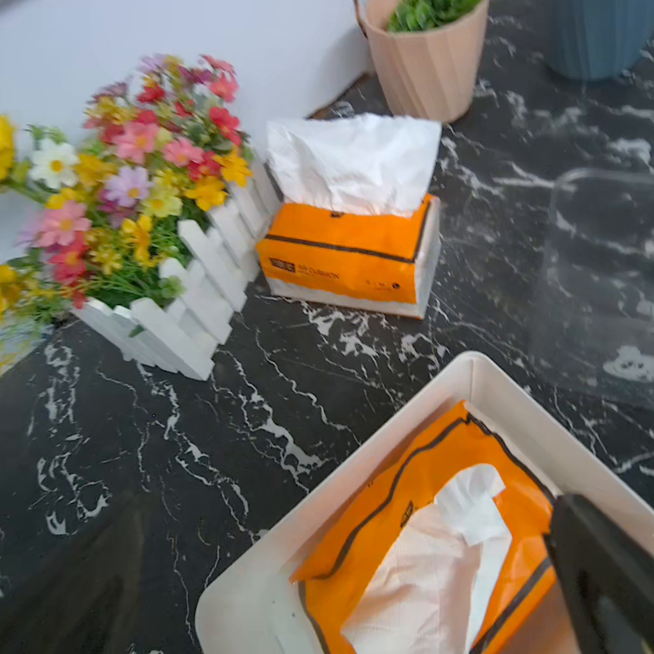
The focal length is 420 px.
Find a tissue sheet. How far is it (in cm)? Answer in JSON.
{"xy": [355, 166], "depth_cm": 35.3}
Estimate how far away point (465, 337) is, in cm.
37.3
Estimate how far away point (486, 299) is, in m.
0.389
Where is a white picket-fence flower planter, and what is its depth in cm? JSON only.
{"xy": [178, 340], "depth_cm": 35.8}
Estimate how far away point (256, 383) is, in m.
0.390
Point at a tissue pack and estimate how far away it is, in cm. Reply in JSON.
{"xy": [338, 258], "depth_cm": 36.4}
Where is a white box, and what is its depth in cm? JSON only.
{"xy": [254, 627], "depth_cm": 26.5}
